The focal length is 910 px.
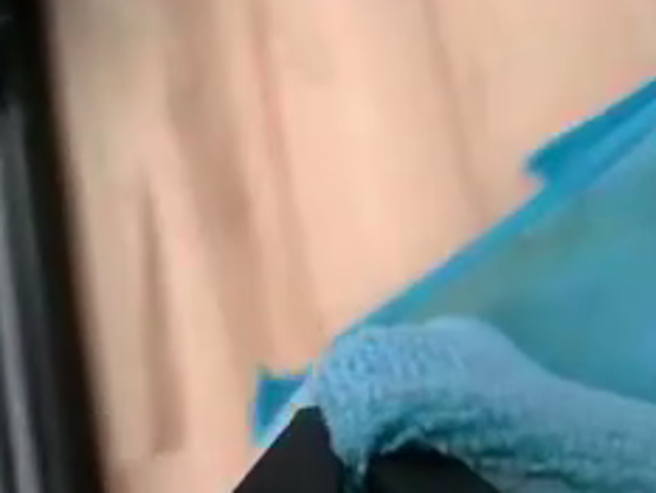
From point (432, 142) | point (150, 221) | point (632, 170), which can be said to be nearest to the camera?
point (632, 170)

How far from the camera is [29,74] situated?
14.62 inches

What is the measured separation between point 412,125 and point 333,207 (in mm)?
35

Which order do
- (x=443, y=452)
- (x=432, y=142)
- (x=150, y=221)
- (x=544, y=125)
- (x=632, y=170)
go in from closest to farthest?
(x=443, y=452) → (x=632, y=170) → (x=544, y=125) → (x=432, y=142) → (x=150, y=221)

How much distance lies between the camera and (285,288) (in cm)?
28.9

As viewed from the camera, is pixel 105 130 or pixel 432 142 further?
pixel 105 130

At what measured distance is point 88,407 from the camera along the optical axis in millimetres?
342

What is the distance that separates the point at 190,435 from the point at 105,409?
4.8cm

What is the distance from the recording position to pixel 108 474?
33.7cm

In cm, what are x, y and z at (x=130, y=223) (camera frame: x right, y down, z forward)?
(-7.5, -0.8, 33.9)

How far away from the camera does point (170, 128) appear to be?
1.077ft

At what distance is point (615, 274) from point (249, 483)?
0.160 m

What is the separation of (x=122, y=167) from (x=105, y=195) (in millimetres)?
15

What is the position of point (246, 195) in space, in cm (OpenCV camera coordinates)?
(-2.8, -1.7, 30.3)

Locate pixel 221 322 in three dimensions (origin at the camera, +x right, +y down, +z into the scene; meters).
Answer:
(-0.037, 0.026, 0.305)

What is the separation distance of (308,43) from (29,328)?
6.15 inches

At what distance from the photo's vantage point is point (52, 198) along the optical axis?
361 millimetres

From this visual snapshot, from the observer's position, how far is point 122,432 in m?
0.332

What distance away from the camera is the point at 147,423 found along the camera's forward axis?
325mm

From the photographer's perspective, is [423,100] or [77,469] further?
[77,469]

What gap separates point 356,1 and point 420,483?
0.719ft

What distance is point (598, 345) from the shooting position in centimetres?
22.3

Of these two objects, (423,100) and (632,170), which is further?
(423,100)
